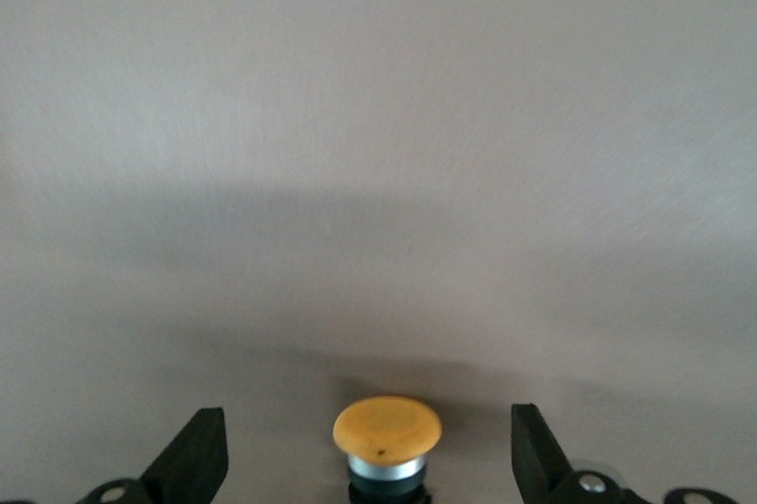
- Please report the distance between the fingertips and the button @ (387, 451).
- The fingertips are 1.4 cm from the button @ (387, 451).
